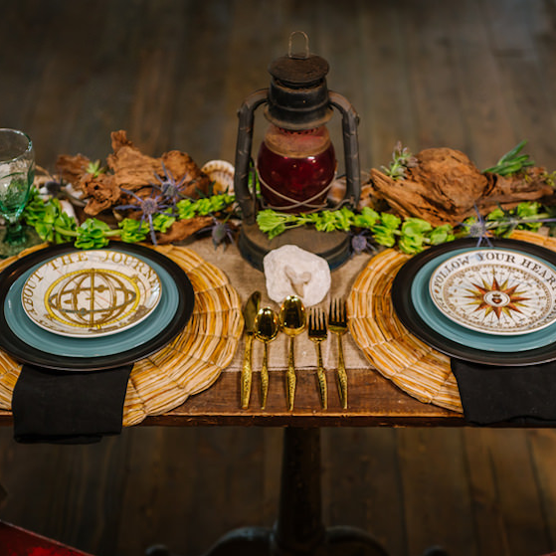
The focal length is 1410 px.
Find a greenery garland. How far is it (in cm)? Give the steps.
Position in the image: (278, 221)
Endpoints: (28, 221), (545, 221)
Span in the image = 545 − 28 = 517 px
True span ≈ 76.7 cm
Distance = focal length × true span / span in the image = 1410 × 76.7 / 517 = 209.2 cm
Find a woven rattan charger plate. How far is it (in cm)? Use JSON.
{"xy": [436, 366], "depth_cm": 187.4}
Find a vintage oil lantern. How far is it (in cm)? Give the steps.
Position in the image: (295, 157)
Endpoints: (291, 243), (299, 32)
Span in the image = √((299 − 291)² + (243 − 32)²) = 211 px
True span ≈ 29.9 cm
Distance = focal length × true span / span in the image = 1410 × 29.9 / 211 = 199.8 cm
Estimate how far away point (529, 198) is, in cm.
215.7
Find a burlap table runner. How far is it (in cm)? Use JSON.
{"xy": [246, 285], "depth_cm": 202.4}
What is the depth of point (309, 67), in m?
1.930
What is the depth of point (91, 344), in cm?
186.8
